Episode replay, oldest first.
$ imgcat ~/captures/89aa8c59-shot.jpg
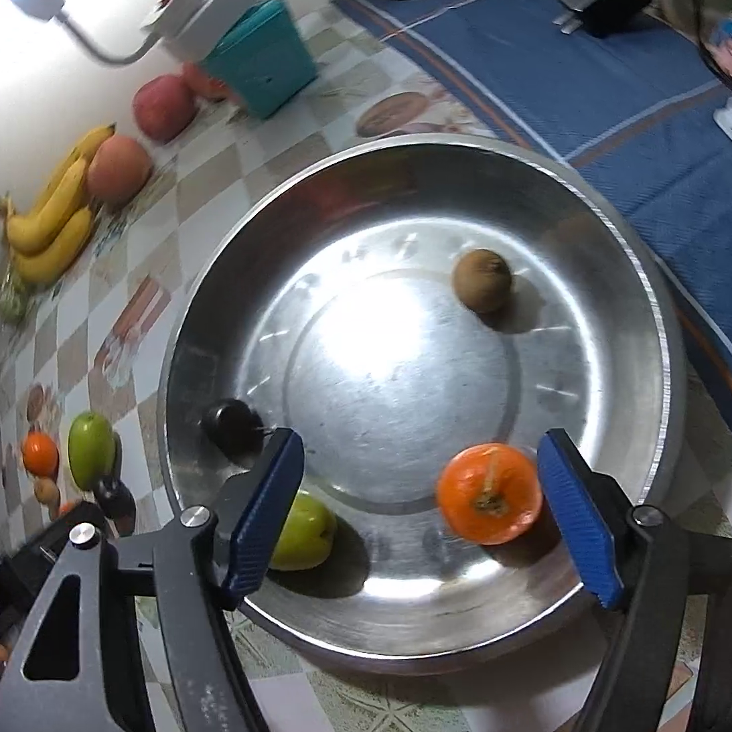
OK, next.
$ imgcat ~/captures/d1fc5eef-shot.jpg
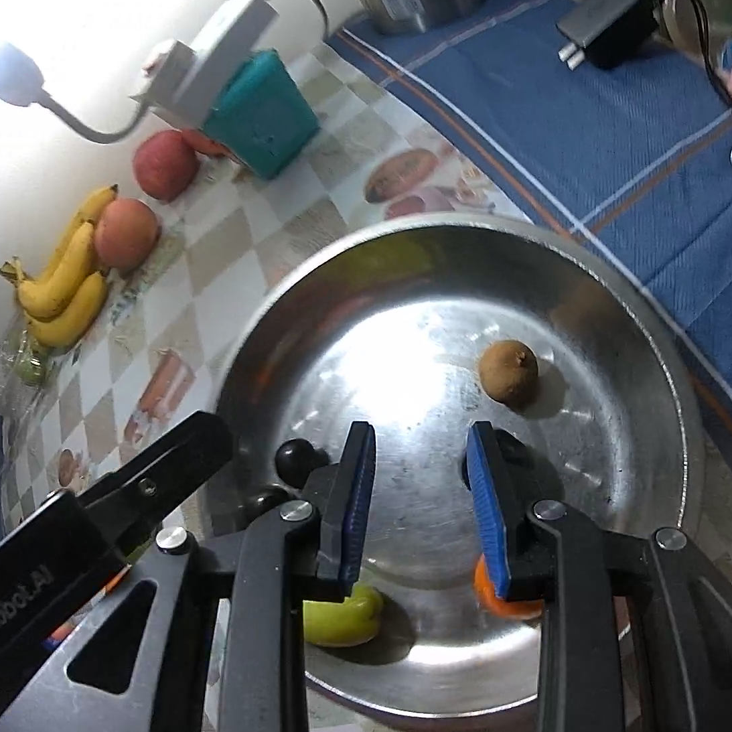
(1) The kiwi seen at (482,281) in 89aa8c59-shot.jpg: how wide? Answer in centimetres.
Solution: 2.6 cm
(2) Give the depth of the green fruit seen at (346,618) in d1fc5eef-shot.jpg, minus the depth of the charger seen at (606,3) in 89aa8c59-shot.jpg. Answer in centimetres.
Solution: -6.4 cm
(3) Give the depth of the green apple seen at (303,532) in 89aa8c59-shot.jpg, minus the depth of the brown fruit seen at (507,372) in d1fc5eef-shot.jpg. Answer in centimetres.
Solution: -2.5 cm
